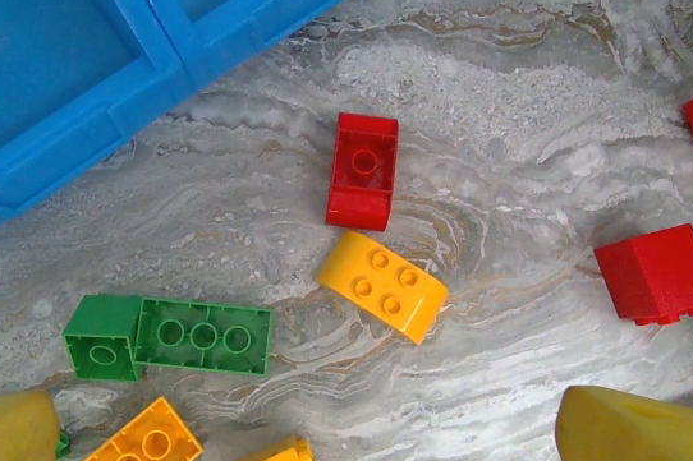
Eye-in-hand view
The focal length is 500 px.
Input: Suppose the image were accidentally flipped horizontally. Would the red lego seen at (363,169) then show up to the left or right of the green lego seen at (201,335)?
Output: Left.
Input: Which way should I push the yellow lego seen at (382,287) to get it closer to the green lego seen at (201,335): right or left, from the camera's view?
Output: Left.
